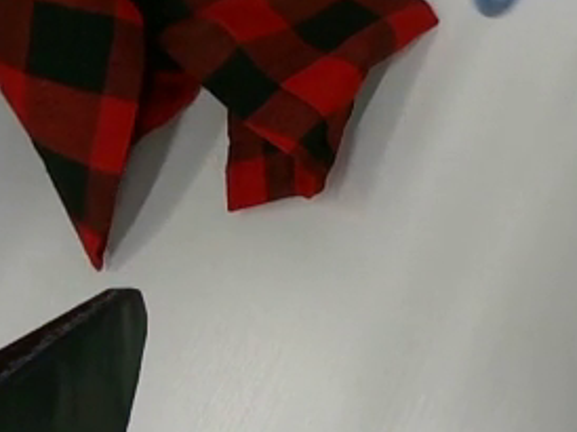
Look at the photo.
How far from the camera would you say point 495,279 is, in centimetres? Approx. 41.4 cm.
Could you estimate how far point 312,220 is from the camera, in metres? Approx. 0.450 m.
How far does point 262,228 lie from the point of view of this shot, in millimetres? Approx. 457 mm.
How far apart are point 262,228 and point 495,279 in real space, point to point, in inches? Approx. 5.1 in.
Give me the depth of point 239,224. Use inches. Approx. 18.2 in.
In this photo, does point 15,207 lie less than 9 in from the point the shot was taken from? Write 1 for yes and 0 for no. 0
